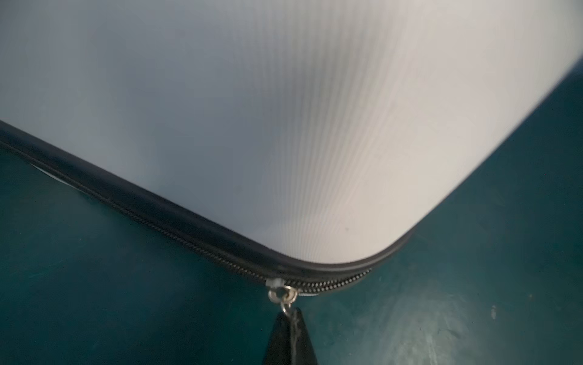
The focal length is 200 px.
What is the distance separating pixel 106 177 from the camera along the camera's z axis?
92 millimetres

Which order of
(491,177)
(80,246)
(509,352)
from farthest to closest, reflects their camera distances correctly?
1. (491,177)
2. (80,246)
3. (509,352)

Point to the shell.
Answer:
(284,126)

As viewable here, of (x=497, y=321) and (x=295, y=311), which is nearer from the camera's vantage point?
(x=295, y=311)

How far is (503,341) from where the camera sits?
0.171 meters

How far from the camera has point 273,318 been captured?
0.571ft

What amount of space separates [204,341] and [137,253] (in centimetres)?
10.1

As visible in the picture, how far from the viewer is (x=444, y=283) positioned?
19.1 cm

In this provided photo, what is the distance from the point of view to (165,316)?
0.567ft

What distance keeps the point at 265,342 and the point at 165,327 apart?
0.276 feet

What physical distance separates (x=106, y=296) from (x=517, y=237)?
16.02 inches

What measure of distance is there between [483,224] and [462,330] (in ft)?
0.363

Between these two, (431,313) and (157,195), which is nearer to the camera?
(157,195)

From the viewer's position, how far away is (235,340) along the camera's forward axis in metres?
0.166

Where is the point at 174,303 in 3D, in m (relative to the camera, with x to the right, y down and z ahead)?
(-0.099, 0.089, 0.177)

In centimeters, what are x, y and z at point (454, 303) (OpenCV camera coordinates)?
(15.0, 9.3, 18.3)

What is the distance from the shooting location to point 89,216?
213mm

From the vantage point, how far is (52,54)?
0.064 metres
